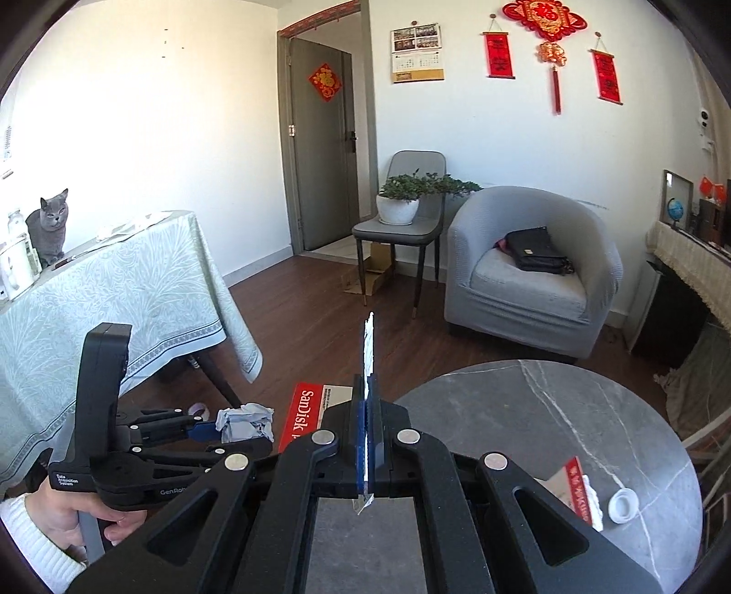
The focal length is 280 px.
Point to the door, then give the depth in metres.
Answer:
[320, 150], 2.203 metres

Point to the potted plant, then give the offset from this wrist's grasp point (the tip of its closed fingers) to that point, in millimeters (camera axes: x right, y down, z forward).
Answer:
[401,197], offset (168, -546, 1081)

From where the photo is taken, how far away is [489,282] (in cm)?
97.9

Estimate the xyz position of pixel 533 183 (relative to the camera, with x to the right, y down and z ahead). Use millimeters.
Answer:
(892, -658, 1184)

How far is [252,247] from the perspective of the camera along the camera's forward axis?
2.022 m

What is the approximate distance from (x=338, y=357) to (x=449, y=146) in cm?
127.0

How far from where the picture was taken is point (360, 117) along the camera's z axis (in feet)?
7.601

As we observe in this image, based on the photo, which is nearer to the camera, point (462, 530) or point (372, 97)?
point (462, 530)

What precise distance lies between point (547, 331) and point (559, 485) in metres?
0.905

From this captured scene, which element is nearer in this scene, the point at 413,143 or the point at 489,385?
the point at 489,385

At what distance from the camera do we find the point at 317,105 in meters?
1.981

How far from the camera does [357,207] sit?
9.214 ft

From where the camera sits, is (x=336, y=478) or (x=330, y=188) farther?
(x=330, y=188)

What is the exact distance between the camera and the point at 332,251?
94.17 inches

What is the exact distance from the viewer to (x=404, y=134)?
1430mm

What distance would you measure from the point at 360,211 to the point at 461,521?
302.5 centimetres

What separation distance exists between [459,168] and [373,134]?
0.594 metres

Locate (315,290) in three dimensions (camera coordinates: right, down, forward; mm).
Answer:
(-315, -114, 1771)

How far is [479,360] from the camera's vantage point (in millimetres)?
1107
